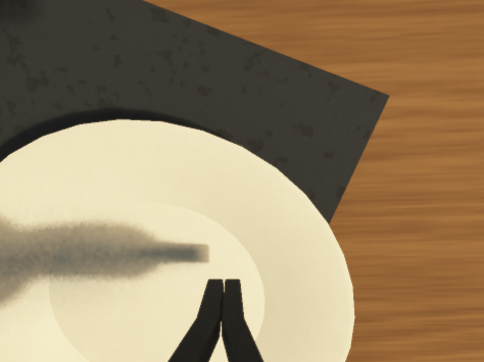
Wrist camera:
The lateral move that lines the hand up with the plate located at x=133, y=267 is 0.05 m to the left.
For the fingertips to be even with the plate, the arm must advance 0.03 m.
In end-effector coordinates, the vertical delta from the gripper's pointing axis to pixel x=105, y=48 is 0.10 m up.
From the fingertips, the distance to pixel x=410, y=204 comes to 0.10 m.
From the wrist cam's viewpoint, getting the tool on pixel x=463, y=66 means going up.
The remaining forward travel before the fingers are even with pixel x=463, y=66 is 0.03 m.
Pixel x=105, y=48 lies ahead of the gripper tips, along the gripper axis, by 0.04 m.
